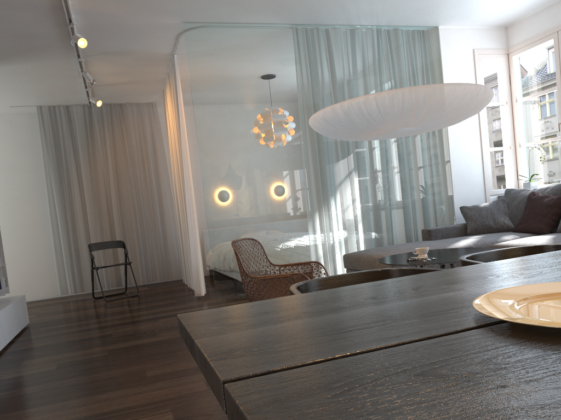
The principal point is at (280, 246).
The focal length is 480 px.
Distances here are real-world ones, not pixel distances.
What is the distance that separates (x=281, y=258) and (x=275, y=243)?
0.17 metres

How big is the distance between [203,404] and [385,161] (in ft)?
12.2

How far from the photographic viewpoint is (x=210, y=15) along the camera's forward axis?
14.7 feet

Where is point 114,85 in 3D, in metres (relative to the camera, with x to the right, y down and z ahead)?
(-2.16, -2.10, 6.31)

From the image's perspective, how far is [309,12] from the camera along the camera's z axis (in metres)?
4.69

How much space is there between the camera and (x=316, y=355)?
2.31 ft

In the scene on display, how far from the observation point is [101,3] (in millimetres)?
4019

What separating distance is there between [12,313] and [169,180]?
345cm

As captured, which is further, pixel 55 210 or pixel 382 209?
pixel 55 210

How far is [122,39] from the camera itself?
4.84 meters

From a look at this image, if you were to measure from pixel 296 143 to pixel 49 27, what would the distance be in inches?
98.5

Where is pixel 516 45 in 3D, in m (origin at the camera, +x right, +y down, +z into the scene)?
(2.74, -2.34, 5.63)

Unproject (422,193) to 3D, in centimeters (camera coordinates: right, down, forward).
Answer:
(160, -60, 546)

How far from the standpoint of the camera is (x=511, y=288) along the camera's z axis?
0.94 meters

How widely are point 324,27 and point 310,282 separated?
427cm

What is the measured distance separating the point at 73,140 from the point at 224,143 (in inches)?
134

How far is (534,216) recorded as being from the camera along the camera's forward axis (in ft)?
15.1

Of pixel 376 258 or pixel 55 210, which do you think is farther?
pixel 55 210

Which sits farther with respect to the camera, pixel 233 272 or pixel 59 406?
pixel 233 272

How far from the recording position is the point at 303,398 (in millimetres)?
547

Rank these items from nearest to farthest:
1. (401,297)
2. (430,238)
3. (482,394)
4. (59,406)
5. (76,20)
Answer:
(482,394)
(401,297)
(59,406)
(76,20)
(430,238)

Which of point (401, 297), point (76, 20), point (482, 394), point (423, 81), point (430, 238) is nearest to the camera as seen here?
point (482, 394)

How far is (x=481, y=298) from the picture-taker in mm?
885
